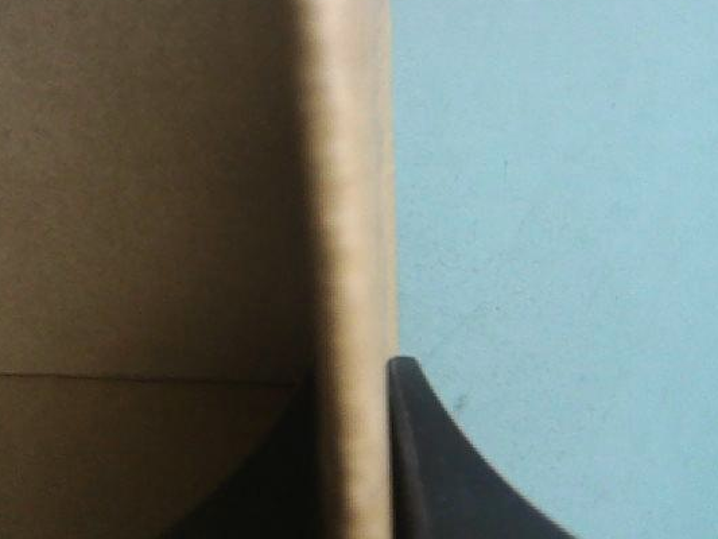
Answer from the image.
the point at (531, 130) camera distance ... 41.7 centimetres
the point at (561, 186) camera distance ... 41.8 centimetres
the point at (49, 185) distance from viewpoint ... 18.2 centimetres
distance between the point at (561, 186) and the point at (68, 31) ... 32.1 centimetres
